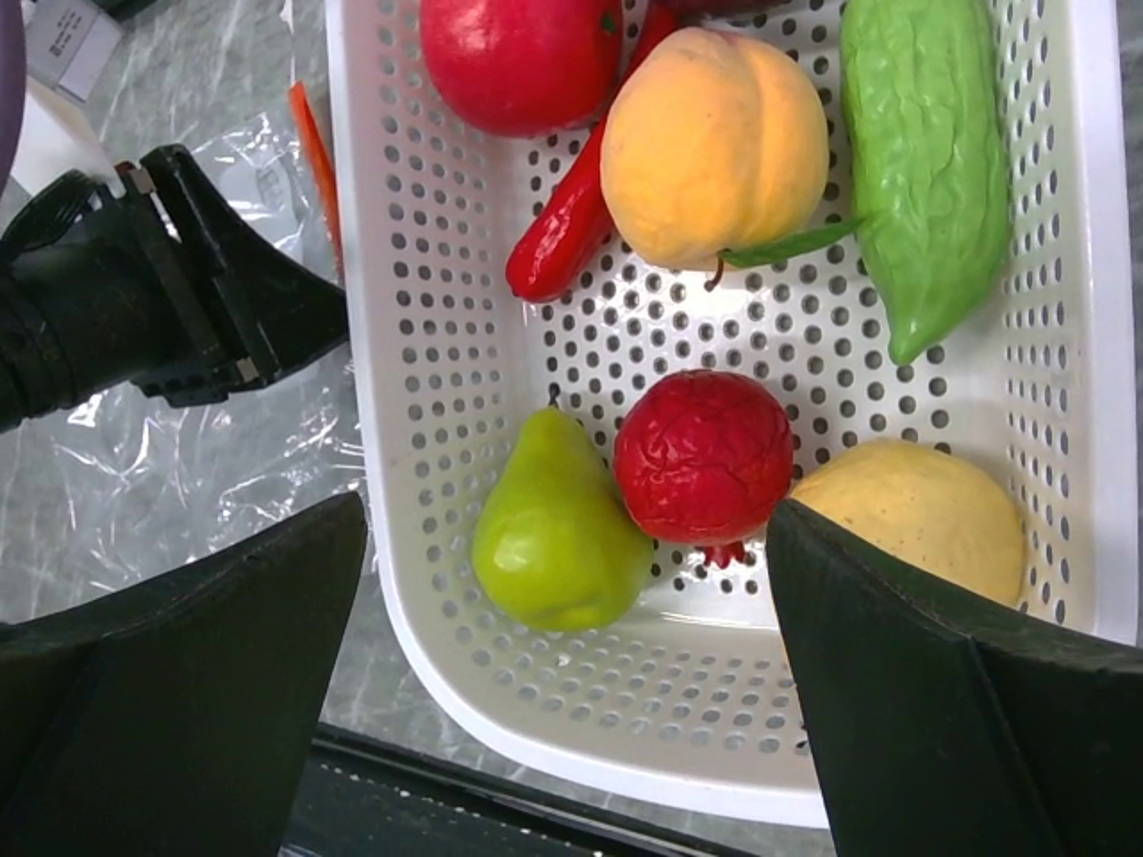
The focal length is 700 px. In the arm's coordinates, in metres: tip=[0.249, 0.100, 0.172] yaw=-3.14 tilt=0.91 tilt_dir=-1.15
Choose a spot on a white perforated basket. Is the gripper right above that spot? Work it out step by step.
White perforated basket: pixel (668, 706)
Spot straight below the gripper: (707, 462)
Gap right in the image: about -0.017 m
Gap up in the image: about -0.093 m
Image right, in the arm's axes = (cos(yaw), sin(yaw)) = (cos(-3.14), sin(-3.14)) = (-1.000, -0.002)
Image up, in the arm's axes = (-sin(yaw), cos(yaw)) = (0.002, -1.000)
Move = gap right * image right + gap up * image up = -0.017 * (-1.000, -0.002) + (-0.093) * (0.002, -1.000) = (0.017, 0.093) m
Target = tip + move = (0.249, 0.100) + (0.017, 0.093) = (0.266, 0.193) m
Distance to move = sqrt(0.017^2 + 0.093^2) = 0.095 m
Lined up (within 0.02 m)? 0.095 >= 0.02, so no
